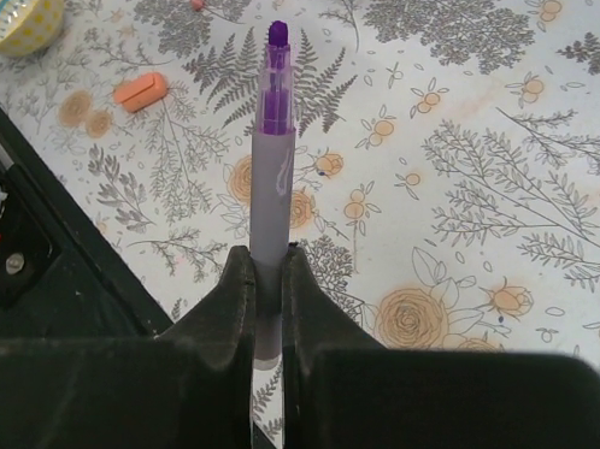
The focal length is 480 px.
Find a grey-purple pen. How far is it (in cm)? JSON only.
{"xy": [274, 118], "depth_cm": 11.5}
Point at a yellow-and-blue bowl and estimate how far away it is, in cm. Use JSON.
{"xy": [12, 12], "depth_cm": 50.9}
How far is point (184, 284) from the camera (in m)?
0.338
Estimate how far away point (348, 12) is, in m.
0.365
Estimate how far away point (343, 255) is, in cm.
30.1
